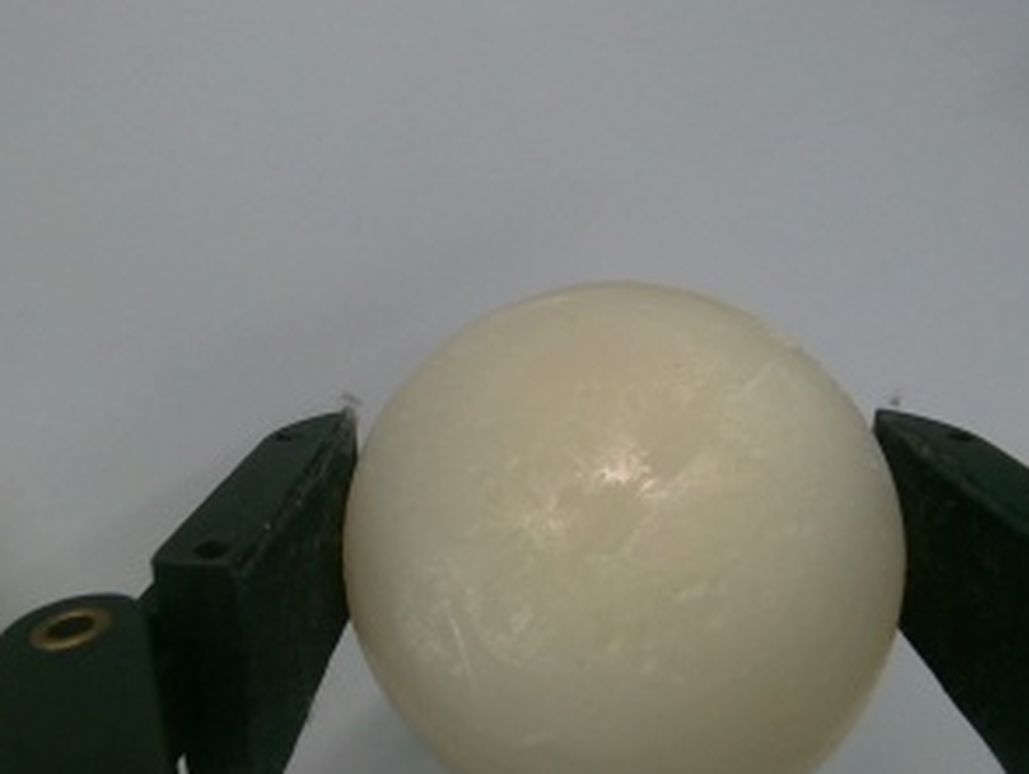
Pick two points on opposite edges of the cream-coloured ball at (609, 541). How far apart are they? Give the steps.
Physical span ≈ 5.9 cm
Endpoints: (429, 361), (823, 755)
Span in pixels = sqrt((823 - 429)^2 + (755 - 361)^2) = 557 px
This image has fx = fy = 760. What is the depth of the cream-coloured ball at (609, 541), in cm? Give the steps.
Distance = focal length * physical span / span in pixels = 760 * 5.9 / 557 = 8.1 cm
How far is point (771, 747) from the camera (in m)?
0.071
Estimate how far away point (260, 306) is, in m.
0.205
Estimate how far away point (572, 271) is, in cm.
21.5
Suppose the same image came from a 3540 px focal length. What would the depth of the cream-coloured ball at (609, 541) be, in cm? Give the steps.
Distance = focal length * physical span / span in pixels = 3540 * 5.9 / 557 = 37.5 cm
